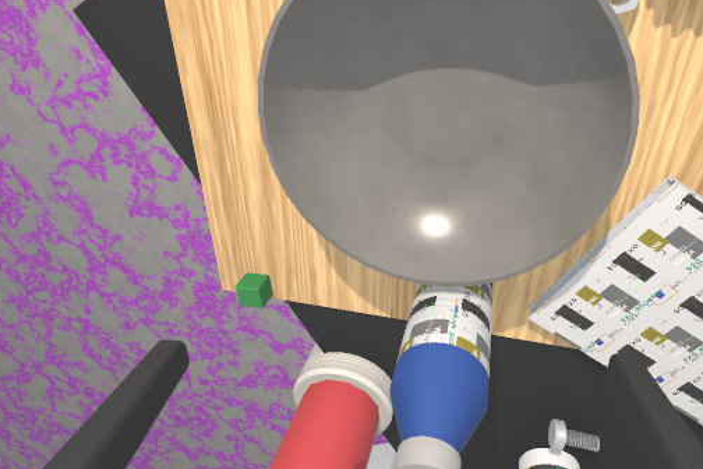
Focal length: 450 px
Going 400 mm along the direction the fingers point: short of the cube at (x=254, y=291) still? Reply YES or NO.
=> NO.
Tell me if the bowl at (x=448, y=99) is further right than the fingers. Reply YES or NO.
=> YES.
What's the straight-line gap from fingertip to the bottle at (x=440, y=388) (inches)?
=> 4.4 in.
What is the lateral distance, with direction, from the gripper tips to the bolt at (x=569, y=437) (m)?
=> Right by 0.127 m.
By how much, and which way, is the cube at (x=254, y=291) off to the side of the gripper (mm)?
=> Left by 121 mm.
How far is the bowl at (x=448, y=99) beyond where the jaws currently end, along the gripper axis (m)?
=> 0.172 m.
